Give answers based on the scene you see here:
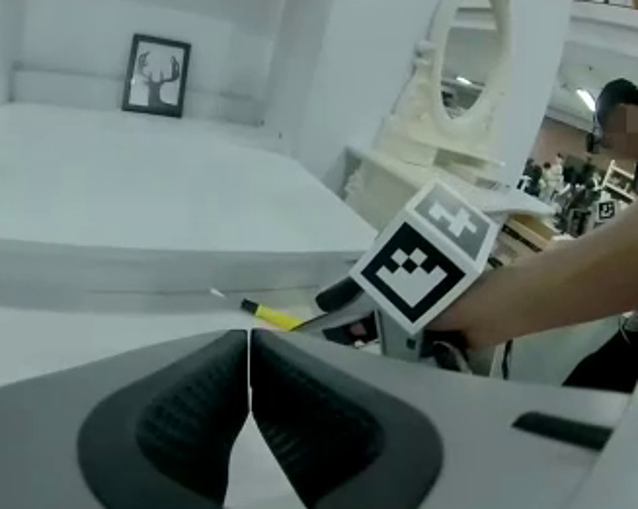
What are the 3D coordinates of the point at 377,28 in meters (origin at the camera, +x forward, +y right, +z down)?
(0.852, 0.243, -0.765)

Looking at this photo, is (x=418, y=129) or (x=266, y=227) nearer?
(x=266, y=227)

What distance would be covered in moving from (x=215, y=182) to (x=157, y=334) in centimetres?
24.0

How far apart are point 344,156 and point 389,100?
287 millimetres

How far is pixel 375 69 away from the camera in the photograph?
94.7cm

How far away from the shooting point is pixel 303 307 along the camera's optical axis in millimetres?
467

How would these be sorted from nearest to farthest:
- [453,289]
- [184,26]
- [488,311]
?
[453,289]
[488,311]
[184,26]

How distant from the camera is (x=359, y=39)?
2.779ft

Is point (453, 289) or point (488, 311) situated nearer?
point (453, 289)

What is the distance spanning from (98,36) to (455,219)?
850 millimetres

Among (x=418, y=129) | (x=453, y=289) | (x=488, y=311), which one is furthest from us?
(x=418, y=129)

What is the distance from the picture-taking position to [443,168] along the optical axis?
1211 mm

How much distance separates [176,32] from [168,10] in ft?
0.203

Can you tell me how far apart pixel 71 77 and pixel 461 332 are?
2.947 feet

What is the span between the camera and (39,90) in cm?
44.8

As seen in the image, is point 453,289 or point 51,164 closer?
point 453,289

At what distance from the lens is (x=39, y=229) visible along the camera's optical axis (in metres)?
0.203

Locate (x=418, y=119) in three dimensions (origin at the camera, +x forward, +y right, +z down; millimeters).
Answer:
(1127, 424, -526)

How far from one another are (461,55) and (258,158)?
1257 millimetres

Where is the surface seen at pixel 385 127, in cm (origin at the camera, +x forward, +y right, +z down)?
(109.1, 27.3, -47.9)

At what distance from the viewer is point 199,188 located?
1.289 feet

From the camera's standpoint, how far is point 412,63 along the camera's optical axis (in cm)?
101.0

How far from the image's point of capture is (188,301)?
38.5cm
